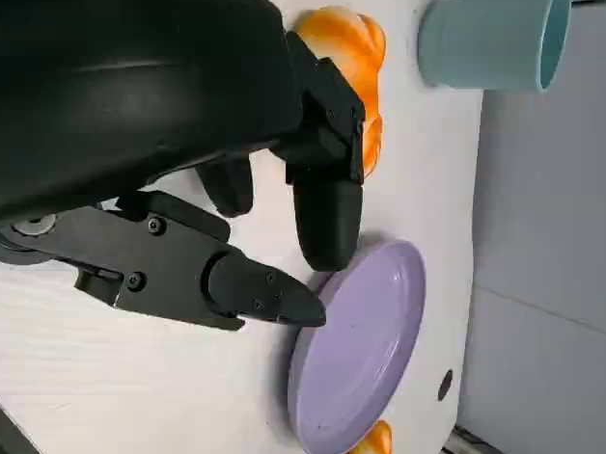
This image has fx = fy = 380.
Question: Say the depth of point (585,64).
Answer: 37.7 centimetres

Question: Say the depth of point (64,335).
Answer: 16.1 centimetres

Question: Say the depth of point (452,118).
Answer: 39.3 centimetres

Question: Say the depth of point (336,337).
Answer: 31.9 centimetres

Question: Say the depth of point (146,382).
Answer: 19.6 centimetres

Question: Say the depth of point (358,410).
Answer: 36.3 centimetres

